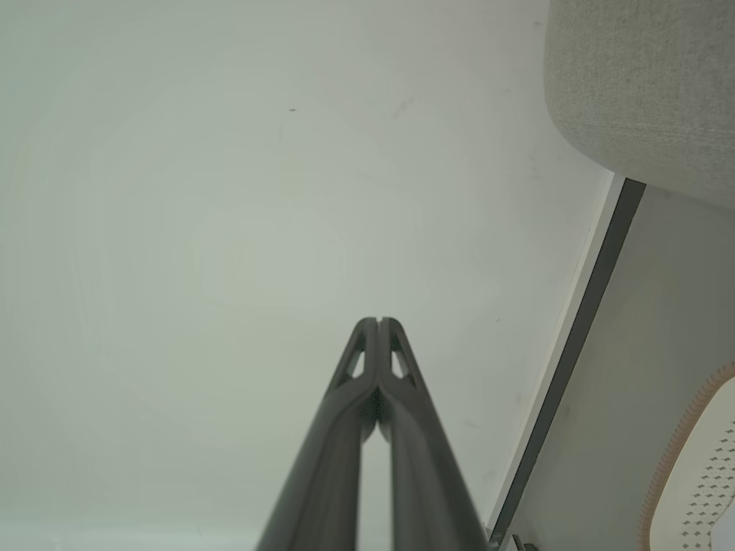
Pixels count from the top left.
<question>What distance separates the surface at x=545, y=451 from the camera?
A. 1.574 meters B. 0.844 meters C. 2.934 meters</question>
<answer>B</answer>
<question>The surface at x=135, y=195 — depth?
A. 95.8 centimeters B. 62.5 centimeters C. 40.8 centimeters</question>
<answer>B</answer>
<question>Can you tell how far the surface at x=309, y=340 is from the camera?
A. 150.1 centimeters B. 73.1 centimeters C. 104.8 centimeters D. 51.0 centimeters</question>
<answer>B</answer>
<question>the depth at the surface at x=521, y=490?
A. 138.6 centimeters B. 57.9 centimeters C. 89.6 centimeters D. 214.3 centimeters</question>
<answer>C</answer>
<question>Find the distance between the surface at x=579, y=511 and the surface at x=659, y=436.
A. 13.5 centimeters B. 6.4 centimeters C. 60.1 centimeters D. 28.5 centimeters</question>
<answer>D</answer>
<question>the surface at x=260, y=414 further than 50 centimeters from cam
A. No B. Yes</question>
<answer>B</answer>
